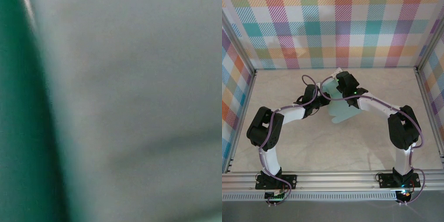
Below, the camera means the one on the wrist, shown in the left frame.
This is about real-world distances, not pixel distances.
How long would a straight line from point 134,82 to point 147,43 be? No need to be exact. 1in.
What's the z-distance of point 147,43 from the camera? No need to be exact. 7in.
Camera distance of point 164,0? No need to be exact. 8in.
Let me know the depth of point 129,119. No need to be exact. 7in.
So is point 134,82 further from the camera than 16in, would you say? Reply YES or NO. NO.
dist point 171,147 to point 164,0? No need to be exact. 4in.
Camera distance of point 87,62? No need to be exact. 7in.
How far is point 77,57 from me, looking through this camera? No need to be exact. 7in.
